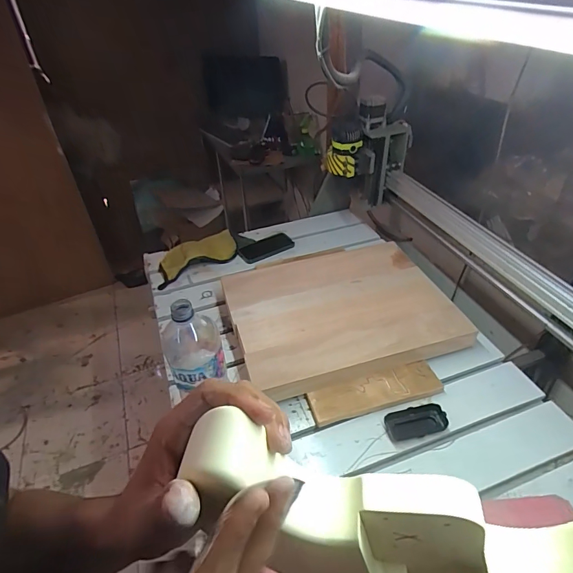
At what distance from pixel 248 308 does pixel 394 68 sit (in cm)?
75.2

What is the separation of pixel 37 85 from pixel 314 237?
1.666 metres

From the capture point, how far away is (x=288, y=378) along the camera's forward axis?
0.742 m

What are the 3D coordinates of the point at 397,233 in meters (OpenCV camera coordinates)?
(0.376, -0.181, 1.336)

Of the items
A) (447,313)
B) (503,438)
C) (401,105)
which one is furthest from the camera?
(401,105)

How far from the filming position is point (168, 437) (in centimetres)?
24.1

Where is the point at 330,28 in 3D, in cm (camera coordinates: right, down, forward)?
(6.5, -37.8, 57.7)

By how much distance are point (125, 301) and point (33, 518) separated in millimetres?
1974

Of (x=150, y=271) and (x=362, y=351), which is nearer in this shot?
(x=362, y=351)

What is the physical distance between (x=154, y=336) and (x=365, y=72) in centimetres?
148.5

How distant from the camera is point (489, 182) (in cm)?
123.6

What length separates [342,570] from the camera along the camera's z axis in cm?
52.7

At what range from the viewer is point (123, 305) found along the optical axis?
7.074 feet

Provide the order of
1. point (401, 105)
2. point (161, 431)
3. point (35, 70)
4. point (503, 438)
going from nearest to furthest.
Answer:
point (161, 431)
point (503, 438)
point (401, 105)
point (35, 70)

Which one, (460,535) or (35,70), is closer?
(460,535)

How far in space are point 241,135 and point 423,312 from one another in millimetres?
1415

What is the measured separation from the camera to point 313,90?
990 millimetres

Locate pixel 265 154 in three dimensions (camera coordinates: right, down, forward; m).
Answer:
(-0.097, -0.611, 1.822)

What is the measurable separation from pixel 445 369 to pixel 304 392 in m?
0.304

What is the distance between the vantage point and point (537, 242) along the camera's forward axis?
3.650ft

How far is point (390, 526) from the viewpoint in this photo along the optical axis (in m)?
0.256

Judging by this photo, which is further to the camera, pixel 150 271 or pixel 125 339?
pixel 125 339

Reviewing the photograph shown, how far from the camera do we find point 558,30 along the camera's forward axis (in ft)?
0.821
